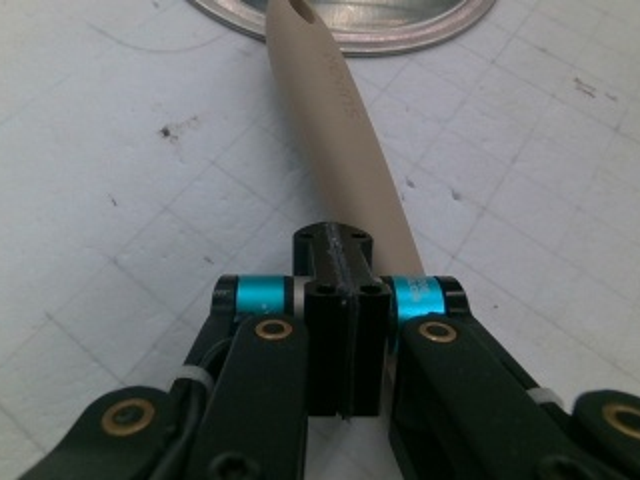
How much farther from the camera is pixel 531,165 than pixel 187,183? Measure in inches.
0.8in.
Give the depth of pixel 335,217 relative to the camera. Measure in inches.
4.0in.
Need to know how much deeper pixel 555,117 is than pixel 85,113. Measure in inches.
1.1in.
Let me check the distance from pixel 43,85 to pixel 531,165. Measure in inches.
6.2in.
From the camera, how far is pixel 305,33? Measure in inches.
4.4in.
